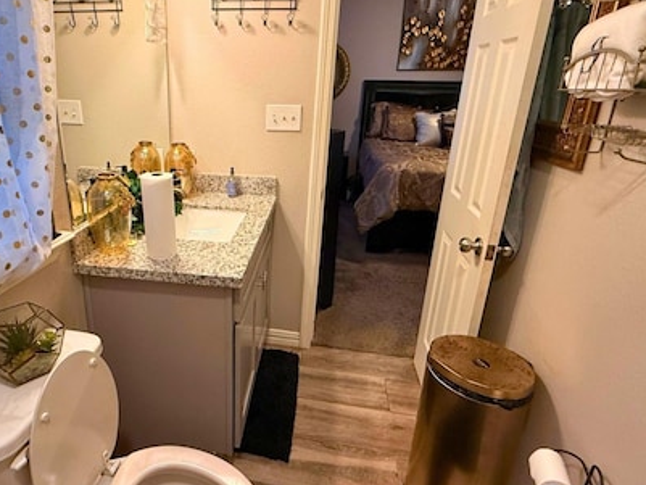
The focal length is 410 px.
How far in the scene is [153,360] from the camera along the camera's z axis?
147 cm

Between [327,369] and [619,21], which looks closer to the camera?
[619,21]

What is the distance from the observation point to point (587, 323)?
1.28 meters

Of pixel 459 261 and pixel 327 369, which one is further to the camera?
pixel 327 369

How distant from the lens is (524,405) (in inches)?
53.6

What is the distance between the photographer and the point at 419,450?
154 cm

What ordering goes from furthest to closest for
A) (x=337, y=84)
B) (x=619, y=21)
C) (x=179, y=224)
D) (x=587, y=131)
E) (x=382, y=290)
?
(x=337, y=84), (x=382, y=290), (x=179, y=224), (x=587, y=131), (x=619, y=21)

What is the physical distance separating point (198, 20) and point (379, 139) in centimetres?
309

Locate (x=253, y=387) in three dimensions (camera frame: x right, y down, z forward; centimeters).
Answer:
(-37, 71, 206)

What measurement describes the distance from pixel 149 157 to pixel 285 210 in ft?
2.50

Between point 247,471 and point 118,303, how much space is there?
2.83 ft

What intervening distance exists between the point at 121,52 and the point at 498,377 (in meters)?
1.78

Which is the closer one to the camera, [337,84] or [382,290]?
[382,290]

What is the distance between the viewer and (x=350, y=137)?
5075 millimetres

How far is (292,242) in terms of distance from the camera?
2.25 meters

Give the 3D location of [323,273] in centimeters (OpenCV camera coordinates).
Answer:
(-3, 19, 272)

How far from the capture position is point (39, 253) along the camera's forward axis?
0.93 meters

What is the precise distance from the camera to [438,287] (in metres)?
2.08

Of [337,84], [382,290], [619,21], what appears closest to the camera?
[619,21]

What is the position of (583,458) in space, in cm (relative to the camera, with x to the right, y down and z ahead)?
(66, 56, 127)

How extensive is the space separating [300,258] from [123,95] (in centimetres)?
121

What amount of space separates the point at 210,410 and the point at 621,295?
131cm

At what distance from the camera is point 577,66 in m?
1.18
